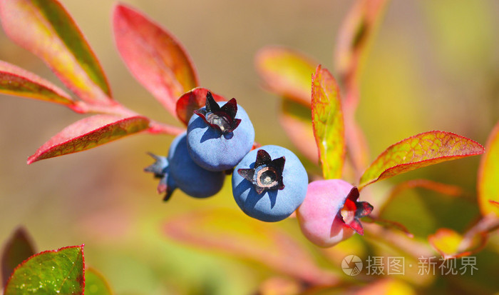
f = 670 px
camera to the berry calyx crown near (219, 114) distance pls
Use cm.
around 8.9 centimeters
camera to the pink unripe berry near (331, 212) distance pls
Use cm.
around 9.3 centimeters
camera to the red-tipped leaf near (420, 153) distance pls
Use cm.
around 9.2 centimeters
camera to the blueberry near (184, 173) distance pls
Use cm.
around 9.7 centimeters
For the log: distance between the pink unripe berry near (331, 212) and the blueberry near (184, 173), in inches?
around 0.9 inches
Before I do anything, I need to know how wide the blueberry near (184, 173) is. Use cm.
around 1.0 centimeters
